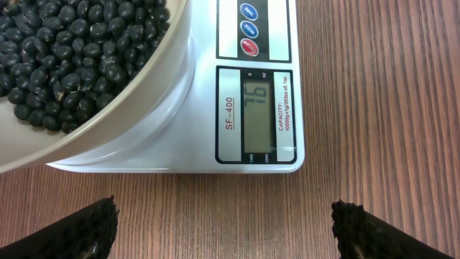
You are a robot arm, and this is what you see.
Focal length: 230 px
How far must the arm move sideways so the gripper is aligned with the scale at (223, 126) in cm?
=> Left 0.4 cm.
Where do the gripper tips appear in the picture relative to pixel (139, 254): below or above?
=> Above.
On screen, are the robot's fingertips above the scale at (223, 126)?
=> No.
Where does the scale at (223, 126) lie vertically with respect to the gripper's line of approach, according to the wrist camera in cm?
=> Up 0.5 cm.
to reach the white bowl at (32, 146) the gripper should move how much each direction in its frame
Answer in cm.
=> Left 10.8 cm; up 0.8 cm; forward 3.9 cm.
